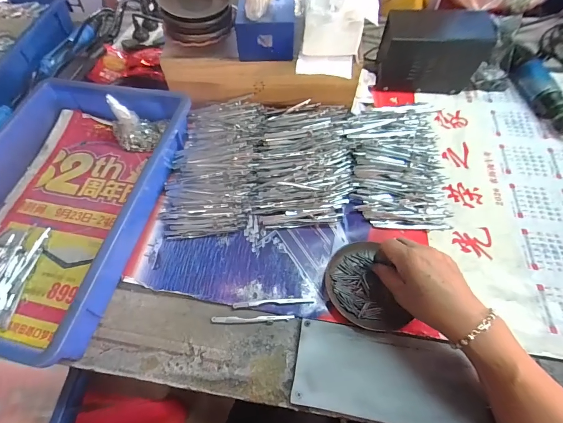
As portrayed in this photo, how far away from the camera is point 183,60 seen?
548mm

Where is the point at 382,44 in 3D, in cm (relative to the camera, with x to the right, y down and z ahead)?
(19.3, -32.4, 65.0)

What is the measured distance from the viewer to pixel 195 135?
0.546 metres

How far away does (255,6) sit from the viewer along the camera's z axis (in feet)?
1.537

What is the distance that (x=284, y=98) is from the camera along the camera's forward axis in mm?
587

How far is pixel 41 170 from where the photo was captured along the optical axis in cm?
52.7

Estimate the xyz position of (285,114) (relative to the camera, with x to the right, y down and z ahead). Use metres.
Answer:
(0.005, -0.173, 0.579)

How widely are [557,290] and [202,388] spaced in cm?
45.6

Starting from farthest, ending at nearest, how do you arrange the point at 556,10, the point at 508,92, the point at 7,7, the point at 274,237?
the point at 556,10, the point at 7,7, the point at 508,92, the point at 274,237

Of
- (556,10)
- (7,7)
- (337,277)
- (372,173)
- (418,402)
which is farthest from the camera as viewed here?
(556,10)

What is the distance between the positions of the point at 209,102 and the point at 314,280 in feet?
1.262

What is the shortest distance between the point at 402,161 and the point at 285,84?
240 mm

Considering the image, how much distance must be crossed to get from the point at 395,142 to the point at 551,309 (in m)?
0.295

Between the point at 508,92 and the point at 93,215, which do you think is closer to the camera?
the point at 93,215

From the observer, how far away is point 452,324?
1.029 feet

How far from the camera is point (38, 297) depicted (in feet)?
1.305

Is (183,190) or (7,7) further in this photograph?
(7,7)

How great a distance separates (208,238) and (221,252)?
1.26 inches

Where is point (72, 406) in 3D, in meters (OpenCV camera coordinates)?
(-0.323, 0.300, 0.445)

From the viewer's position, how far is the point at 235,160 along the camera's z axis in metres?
0.497

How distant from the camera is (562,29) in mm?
706

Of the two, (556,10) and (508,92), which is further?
(556,10)

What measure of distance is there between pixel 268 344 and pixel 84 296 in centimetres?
22.1
